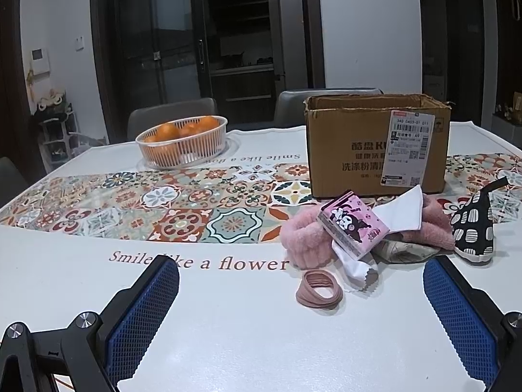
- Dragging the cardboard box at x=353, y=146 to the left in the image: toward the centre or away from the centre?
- Toward the centre
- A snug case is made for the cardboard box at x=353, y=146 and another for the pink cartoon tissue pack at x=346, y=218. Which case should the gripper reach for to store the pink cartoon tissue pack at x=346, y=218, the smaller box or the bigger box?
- The smaller box
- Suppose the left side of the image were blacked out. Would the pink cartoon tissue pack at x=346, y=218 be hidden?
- No
